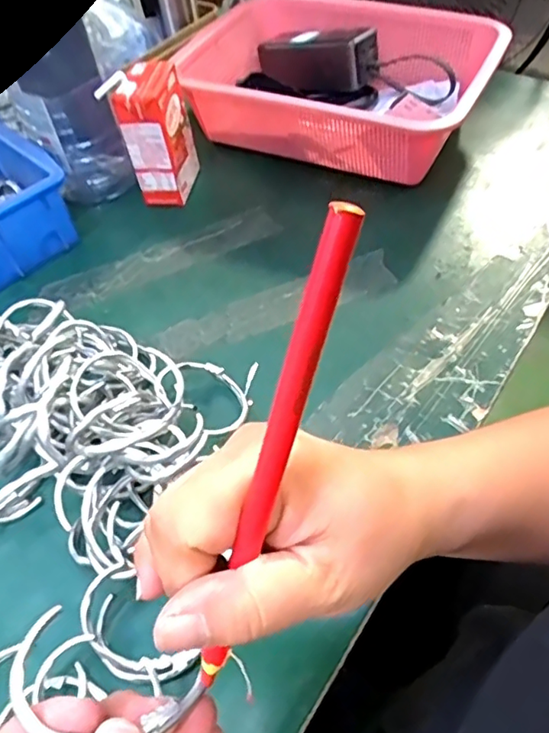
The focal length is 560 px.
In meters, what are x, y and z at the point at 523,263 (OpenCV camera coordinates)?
(0.207, -0.085, 0.466)

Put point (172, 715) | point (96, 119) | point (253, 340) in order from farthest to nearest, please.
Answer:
point (96, 119) → point (253, 340) → point (172, 715)

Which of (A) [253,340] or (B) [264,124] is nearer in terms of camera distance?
(A) [253,340]

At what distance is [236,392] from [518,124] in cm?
41.7

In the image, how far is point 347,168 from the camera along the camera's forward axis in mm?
547

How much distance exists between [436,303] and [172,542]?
1.126 feet

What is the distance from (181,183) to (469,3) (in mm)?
445

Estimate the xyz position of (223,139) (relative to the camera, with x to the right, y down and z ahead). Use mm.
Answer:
(-53, -236, 592)

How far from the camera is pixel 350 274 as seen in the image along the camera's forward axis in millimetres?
476

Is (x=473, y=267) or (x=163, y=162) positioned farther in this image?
(x=163, y=162)

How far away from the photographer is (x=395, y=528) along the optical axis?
18.8 cm

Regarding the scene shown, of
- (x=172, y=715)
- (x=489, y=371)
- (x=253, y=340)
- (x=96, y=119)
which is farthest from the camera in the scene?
(x=96, y=119)

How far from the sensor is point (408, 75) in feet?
2.021

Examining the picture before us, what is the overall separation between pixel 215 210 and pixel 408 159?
0.184 m

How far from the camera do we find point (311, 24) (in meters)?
0.626

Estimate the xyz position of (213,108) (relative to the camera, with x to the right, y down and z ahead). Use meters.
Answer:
(-0.059, -0.253, 0.557)

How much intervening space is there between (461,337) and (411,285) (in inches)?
2.51

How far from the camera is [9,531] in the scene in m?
0.360

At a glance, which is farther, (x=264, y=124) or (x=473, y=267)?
(x=264, y=124)

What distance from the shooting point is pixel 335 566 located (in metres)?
0.176

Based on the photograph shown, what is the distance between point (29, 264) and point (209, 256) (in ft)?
0.519

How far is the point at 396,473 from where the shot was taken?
19.9 centimetres

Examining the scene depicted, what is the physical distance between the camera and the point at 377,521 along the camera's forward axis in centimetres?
18.5
